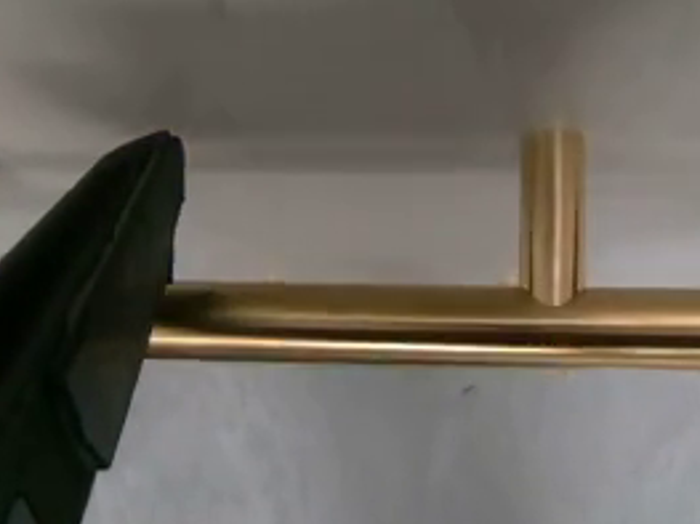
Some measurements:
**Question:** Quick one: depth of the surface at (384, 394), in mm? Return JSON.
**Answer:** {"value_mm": 559}

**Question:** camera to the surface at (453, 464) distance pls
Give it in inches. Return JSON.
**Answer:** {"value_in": 21.6}

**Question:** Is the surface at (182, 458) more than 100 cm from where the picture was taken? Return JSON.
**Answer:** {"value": false}

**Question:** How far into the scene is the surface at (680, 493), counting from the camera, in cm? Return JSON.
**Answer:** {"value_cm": 52.5}

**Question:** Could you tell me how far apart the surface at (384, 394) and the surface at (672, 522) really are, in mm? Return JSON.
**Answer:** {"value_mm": 191}

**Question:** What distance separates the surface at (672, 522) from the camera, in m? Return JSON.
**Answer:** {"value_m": 0.524}

